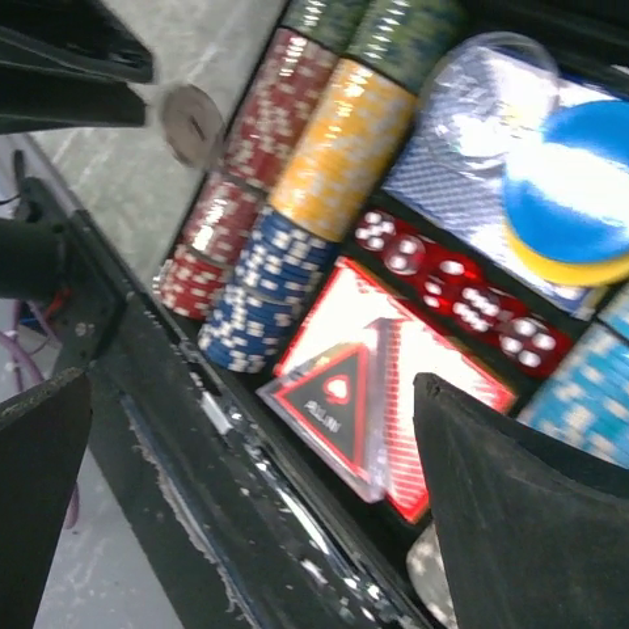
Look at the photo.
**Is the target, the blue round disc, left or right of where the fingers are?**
Right.

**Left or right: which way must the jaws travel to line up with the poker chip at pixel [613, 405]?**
Right.

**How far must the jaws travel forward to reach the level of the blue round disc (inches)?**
2.3 in.

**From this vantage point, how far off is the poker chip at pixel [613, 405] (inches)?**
6.2 in.

